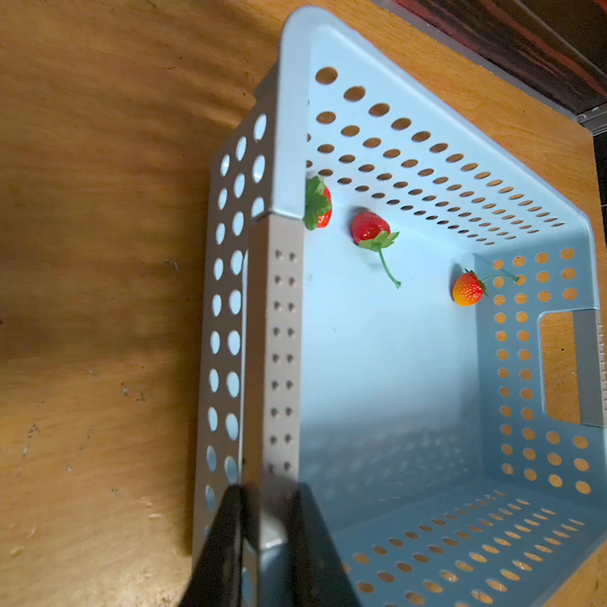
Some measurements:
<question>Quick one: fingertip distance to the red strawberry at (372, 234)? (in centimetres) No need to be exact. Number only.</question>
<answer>17</answer>
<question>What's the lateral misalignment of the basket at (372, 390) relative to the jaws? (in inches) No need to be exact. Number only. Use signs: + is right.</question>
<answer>3</answer>
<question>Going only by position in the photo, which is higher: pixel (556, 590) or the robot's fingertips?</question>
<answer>the robot's fingertips</answer>
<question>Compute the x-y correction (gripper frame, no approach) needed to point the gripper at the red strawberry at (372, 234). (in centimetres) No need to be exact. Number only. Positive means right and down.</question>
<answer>[8, -3]</answer>
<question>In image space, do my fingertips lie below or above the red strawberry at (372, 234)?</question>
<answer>below</answer>
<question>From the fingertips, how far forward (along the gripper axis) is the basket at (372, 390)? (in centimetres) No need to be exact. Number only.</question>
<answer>12</answer>
